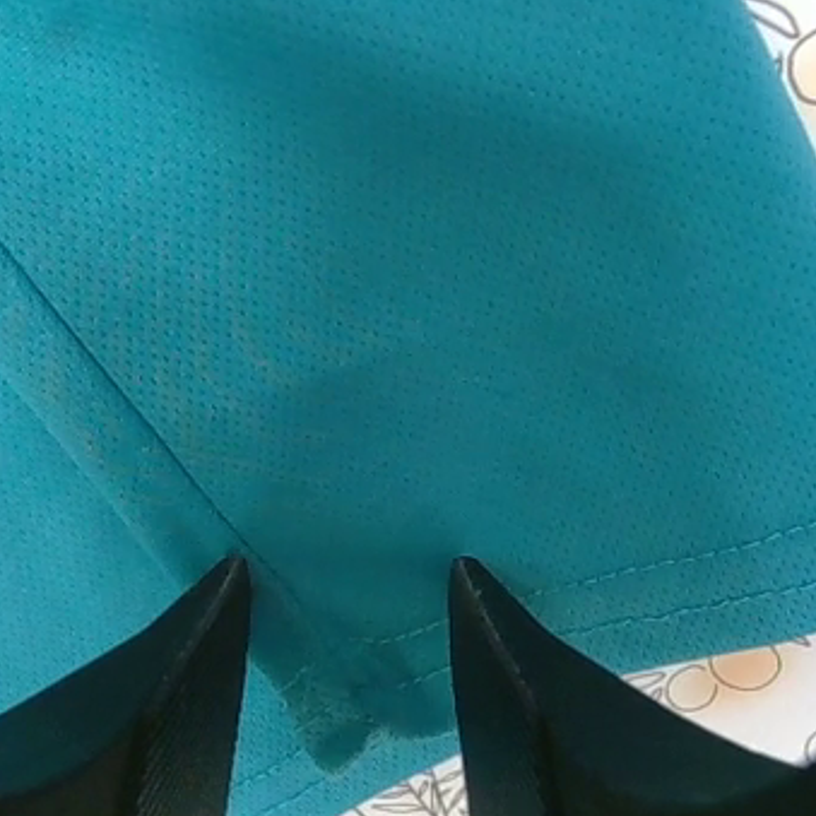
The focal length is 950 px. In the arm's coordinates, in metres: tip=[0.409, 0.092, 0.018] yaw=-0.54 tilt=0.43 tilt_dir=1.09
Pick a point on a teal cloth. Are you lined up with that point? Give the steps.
Teal cloth: pixel (78, 237)
Going straight down, the gripper lands at: (347, 552)
Gap right in the picture ≈ -0.038 m
Gap up in the picture ≈ 0.050 m
Picture right, in the arm's axes = (cos(yaw), sin(yaw)) = (cos(-0.54), sin(-0.54)) = (0.858, -0.514)
Picture up, in the arm's axes = (-sin(yaw), cos(yaw)) = (0.514, 0.858)
Move = gap right · picture right + gap up · picture up = -0.038 · (0.858, -0.514) + 0.050 · (0.514, 0.858) = (-0.007, 0.062) m
New position = tip + move = (0.409, 0.092) + (-0.007, 0.062) = (0.402, 0.154) m
Length of the move = √((-0.007)² + 0.062²) = 0.062 m
Lined up (within 0.02 m)? 0.062 ≥ 0.02, so no
